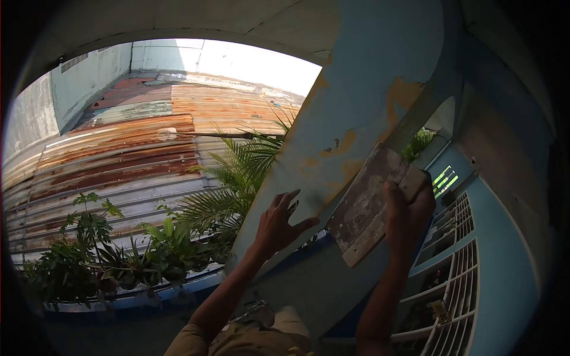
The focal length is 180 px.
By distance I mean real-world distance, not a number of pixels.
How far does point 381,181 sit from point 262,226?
0.822 ft

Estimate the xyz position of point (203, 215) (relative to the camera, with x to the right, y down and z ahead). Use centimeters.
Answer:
(-45.6, 17.1, 97.5)

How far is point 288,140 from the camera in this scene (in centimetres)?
48.3

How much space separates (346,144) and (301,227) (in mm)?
197

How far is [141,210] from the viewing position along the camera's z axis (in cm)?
210.2

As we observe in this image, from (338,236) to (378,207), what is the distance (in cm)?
9.9

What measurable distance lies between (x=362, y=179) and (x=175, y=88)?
21.546 ft

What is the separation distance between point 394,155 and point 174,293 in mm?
1661

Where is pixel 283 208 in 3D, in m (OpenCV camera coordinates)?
(0.002, 0.047, 0.380)

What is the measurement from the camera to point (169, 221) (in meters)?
1.10

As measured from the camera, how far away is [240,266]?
0.34m

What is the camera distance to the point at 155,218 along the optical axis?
7.577ft

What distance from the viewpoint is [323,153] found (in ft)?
1.30

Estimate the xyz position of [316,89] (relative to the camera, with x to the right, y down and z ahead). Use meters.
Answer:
(0.077, -0.219, 0.369)

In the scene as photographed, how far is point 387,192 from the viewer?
23.0 centimetres

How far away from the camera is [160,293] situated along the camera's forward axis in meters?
1.05

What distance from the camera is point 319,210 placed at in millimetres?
447
